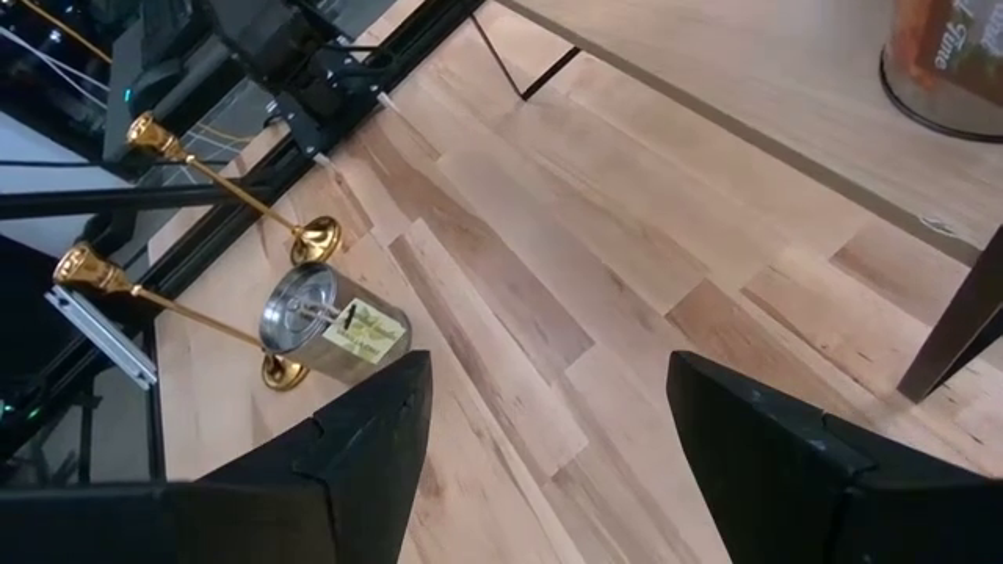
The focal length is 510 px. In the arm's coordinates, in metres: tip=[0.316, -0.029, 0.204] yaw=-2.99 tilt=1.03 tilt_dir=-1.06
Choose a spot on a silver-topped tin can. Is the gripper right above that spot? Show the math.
Silver-topped tin can: pixel (322, 320)
Going straight down, the gripper lands at: (739, 508)
Gap right in the picture ≈ -0.232 m
Gap up in the picture ≈ 0.128 m
Picture right, in the arm's axes = (cos(yaw), sin(yaw)) = (cos(-2.99), sin(-2.99)) = (-0.989, -0.151)
Picture up, in the arm's axes = (-sin(yaw), cos(yaw)) = (0.151, -0.989)
Move = gap right × picture right + gap up × picture up = -0.232 × (-0.989, -0.151) + 0.128 × (0.151, -0.989) = (0.249, -0.092) m
Goal = tip + move = (0.316, -0.029) + (0.249, -0.092) = (0.565, -0.121) m
Length of the move = √(0.249² + (-0.092)²) = 0.265 m
Lined up (within 0.02 m)? 0.265 ≥ 0.02, so no
